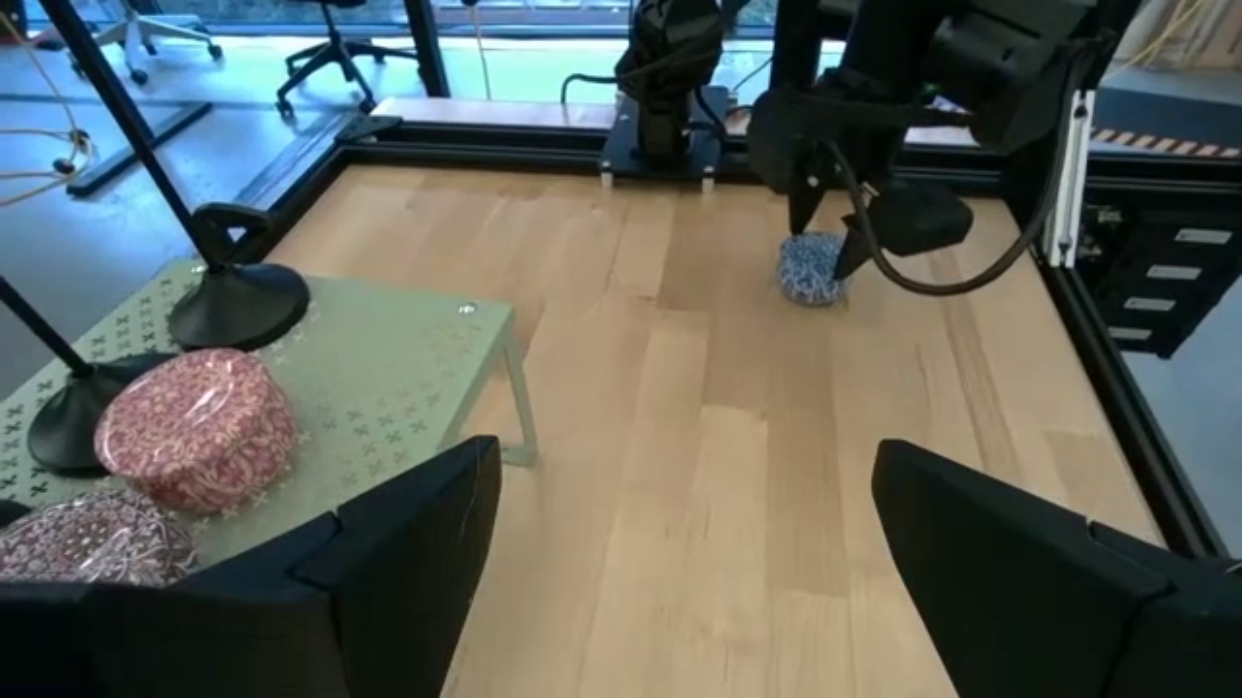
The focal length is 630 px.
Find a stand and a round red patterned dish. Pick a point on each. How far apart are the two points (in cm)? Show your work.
Stand: at (63, 425), depth ≈ 27.0 cm
Round red patterned dish: at (196, 427), depth ≈ 23.1 cm
Offset across the image ≈ 8.5 cm
Depth offset = 27.0 − 23.1 = 3.9 cm
Total distance = √(offset across the image² + depth offset²) = √(8.5² + 3.9²) = 9.4 cm
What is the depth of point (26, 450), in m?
0.277
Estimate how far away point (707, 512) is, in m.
0.399
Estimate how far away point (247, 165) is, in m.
2.481
